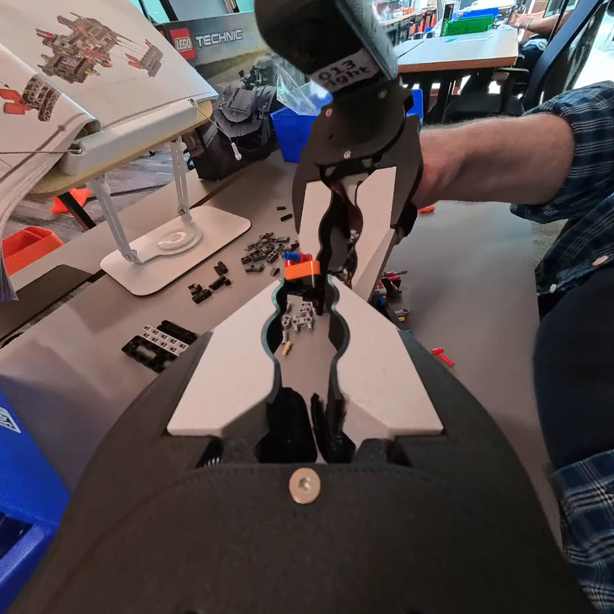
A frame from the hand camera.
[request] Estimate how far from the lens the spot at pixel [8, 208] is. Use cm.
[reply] Along the camera's viewing axis, the spot at pixel [8, 208] is 22.2 centimetres out.
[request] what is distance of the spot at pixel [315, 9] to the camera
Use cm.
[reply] The spot at pixel [315, 9] has a depth from the camera of 11.5 centimetres.
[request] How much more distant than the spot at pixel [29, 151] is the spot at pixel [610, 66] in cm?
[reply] The difference in camera distance, the spot at pixel [610, 66] minus the spot at pixel [29, 151], is 222.9 centimetres.
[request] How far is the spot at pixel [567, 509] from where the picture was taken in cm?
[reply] The distance from the camera to the spot at pixel [567, 509] is 16.3 centimetres.
